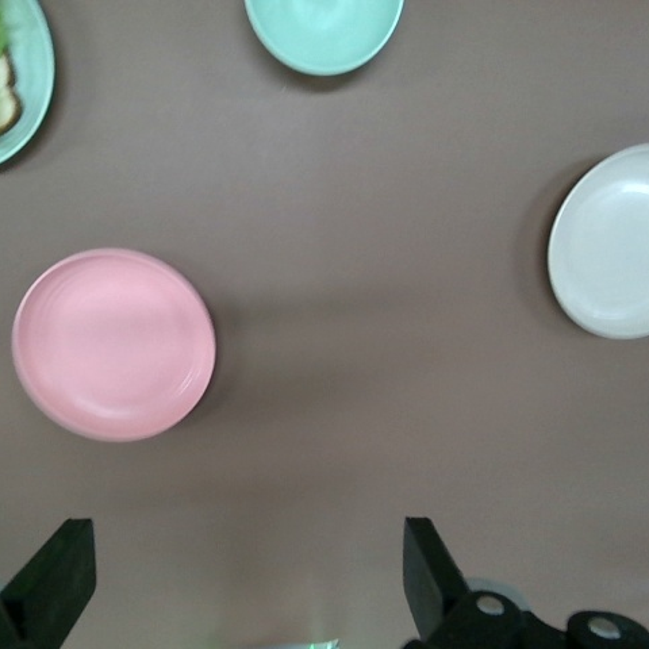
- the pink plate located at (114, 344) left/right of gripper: left
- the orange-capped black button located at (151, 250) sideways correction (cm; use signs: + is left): not visible
